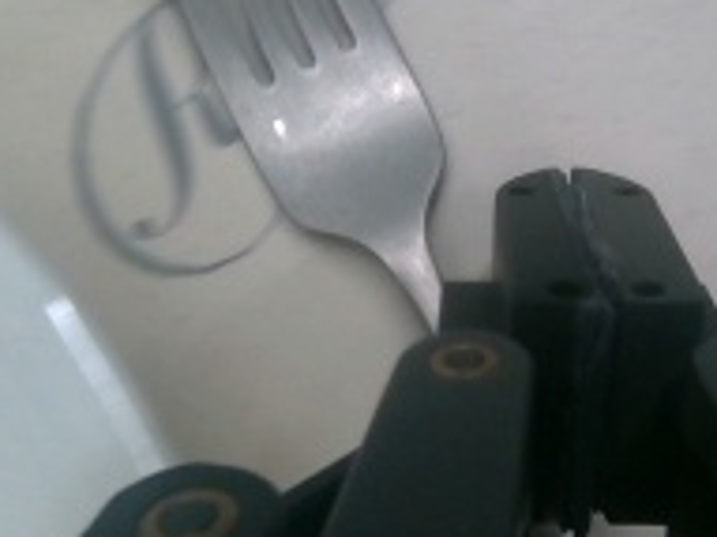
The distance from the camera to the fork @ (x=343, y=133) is 114 millimeters.
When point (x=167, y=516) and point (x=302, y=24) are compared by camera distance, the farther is point (x=302, y=24).
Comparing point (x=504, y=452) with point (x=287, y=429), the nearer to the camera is point (x=504, y=452).
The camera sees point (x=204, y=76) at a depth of 116 millimeters.
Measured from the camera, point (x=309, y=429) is 109 millimeters away.
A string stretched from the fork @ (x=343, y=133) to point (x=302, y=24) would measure 16 millimeters.
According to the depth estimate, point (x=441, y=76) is 114 millimeters from the camera.
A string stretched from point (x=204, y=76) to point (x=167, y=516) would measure 67 millimeters.
